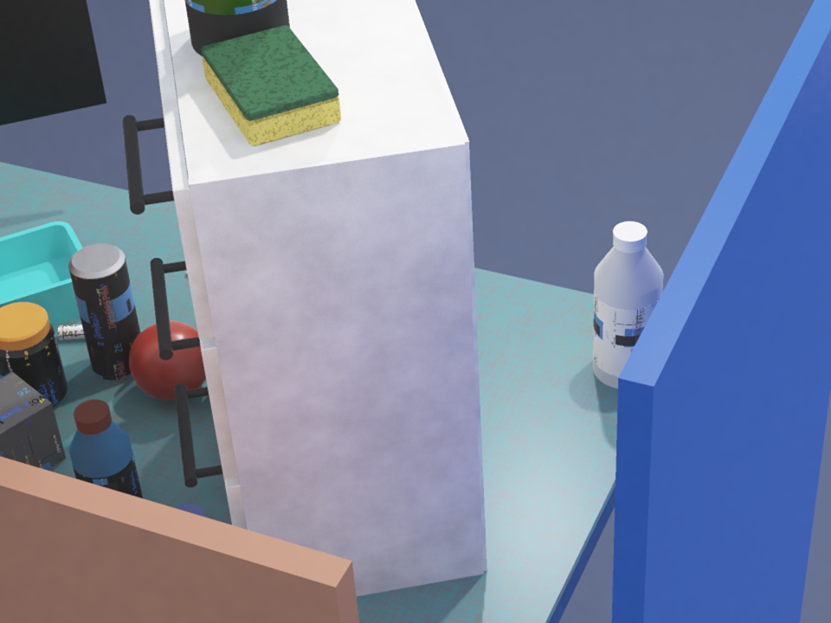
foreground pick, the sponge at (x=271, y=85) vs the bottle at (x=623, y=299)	The sponge.
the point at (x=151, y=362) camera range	5.1 ft.
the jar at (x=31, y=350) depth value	5.1 ft.
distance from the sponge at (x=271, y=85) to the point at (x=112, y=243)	2.3 ft.
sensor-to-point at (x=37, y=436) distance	5.0 ft.
